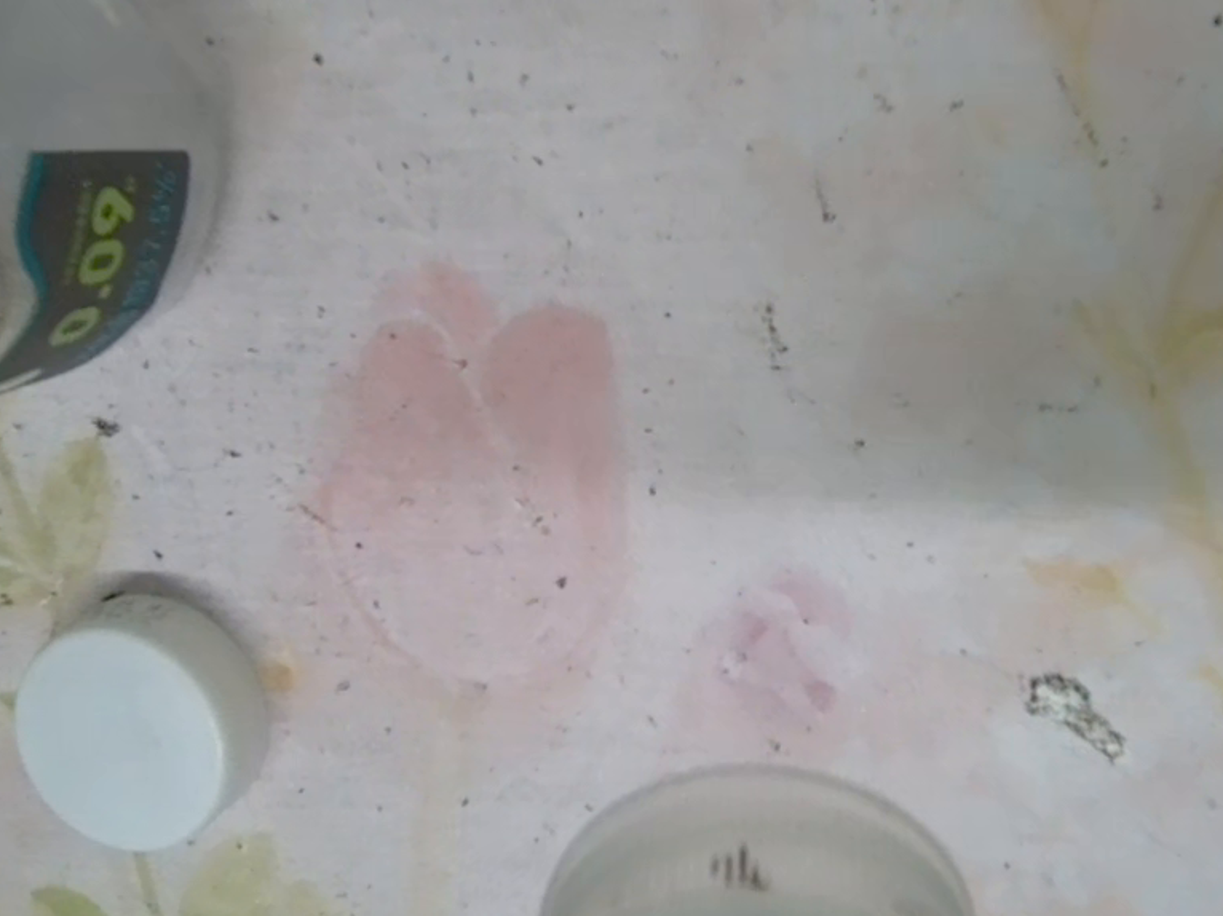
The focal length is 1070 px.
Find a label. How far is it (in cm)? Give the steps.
Location: (93, 221)
Edge pixels: (62, 372), (115, 152)
Apparent size = sqrt((115 - 62)^2 + (372 - 152)^2) = 226 px
Actual size: about 3.0 cm
Distance = focal length * actual size / apparent size = 1070 * 3.0 / 226 = 14.2 cm
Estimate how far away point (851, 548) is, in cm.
17.2
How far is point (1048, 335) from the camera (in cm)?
16.2
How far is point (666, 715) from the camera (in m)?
0.182
